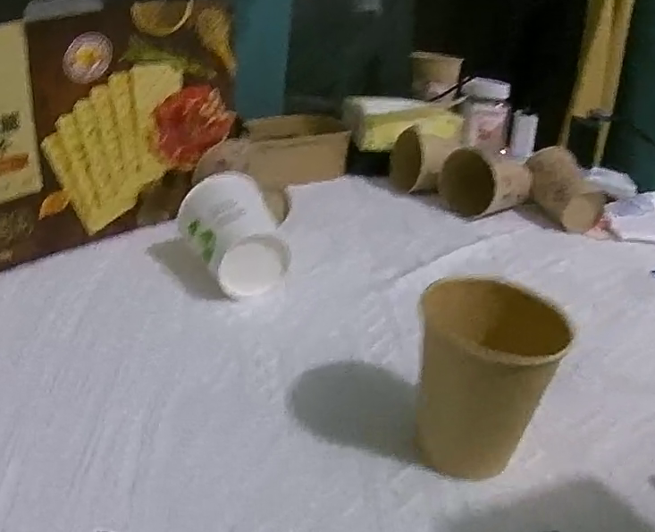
Q: Please tell me the depth of the surface at column 11, row 234 as seen from the camera. (Unit: centimetres) Use a full sentence.
A: The depth of the surface at column 11, row 234 is 43.4 centimetres.
Q: Please tell me the depth of the surface at column 331, row 477 as seen from the camera. (Unit: centimetres) Use a full sentence.
A: The depth of the surface at column 331, row 477 is 25.0 centimetres.
Q: Please tell me the depth of the surface at column 433, row 358 as seen from the camera. (Unit: centimetres) Use a full sentence.
A: The depth of the surface at column 433, row 358 is 23.1 centimetres.
Q: Please tell me the depth of the surface at column 580, row 447 as seen from the camera. (Unit: centimetres) Use a full sentence.
A: The depth of the surface at column 580, row 447 is 27.4 centimetres.
